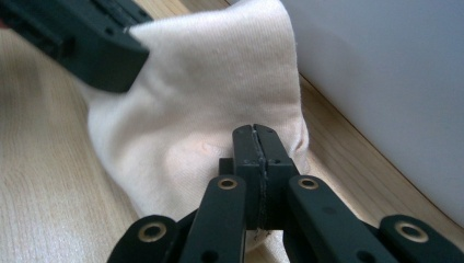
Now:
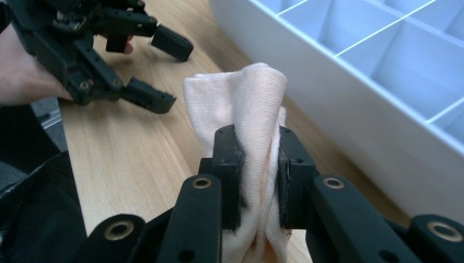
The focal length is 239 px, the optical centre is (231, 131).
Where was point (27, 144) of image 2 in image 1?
out of view
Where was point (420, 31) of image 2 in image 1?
out of view
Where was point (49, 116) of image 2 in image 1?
out of view
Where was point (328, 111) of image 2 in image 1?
[350, 62]
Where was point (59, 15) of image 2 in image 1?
out of view
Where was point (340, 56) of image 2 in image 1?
out of view
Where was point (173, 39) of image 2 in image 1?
out of view
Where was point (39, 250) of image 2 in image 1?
out of view
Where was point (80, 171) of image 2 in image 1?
out of view
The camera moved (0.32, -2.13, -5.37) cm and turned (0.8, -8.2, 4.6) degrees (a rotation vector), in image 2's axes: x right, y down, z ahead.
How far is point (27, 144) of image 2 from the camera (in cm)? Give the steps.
In image 1: out of view, so can't triangulate
Depth ≈ 40.1 cm
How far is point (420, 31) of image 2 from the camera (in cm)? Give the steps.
In image 1: out of view, so can't triangulate
Depth ≈ 14.9 cm
